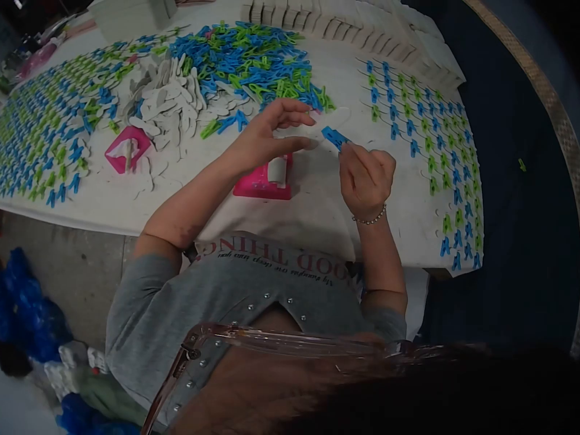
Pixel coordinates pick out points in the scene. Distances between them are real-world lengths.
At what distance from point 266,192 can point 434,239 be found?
0.45 metres

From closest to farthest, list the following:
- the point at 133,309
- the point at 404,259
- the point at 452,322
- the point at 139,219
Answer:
1. the point at 133,309
2. the point at 139,219
3. the point at 404,259
4. the point at 452,322

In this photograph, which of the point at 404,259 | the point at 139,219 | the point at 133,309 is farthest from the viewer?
the point at 404,259

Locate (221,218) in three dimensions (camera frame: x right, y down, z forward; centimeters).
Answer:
(-13.4, 0.2, 42.6)

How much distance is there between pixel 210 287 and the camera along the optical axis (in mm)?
225

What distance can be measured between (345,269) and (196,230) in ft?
0.80

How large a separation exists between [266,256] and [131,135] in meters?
0.43

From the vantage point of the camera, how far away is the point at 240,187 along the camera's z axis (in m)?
0.41

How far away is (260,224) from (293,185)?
0.11m

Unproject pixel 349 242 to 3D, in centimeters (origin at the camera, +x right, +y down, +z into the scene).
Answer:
(12.9, 5.2, 46.9)

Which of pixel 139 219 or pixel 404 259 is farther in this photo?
pixel 404 259

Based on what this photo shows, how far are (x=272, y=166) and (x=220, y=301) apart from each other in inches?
11.26

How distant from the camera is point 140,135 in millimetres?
399

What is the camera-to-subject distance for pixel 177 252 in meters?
0.34

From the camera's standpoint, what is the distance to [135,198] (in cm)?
40.0

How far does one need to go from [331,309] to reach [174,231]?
9.93 inches

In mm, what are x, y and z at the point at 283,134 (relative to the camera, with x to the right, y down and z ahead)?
(-11, -180, 463)

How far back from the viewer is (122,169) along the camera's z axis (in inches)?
15.22

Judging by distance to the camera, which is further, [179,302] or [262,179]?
[262,179]

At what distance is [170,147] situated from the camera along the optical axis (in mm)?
425

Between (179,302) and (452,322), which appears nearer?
(179,302)

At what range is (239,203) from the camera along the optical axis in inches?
17.44

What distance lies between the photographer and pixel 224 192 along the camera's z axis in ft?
1.02
